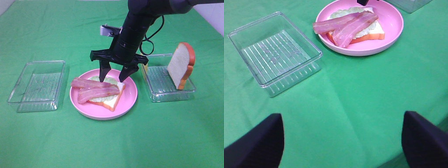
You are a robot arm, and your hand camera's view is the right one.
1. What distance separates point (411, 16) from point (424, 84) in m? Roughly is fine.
around 0.21 m
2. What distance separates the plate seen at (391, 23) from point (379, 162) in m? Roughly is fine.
around 0.32 m
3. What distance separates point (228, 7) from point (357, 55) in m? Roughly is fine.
around 0.34 m
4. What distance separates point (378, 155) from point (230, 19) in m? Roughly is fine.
around 0.45 m
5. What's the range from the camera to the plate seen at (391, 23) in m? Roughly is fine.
around 0.57 m
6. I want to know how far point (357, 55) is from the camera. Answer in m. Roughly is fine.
around 0.52 m
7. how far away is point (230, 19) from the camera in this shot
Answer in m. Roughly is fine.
around 0.61 m
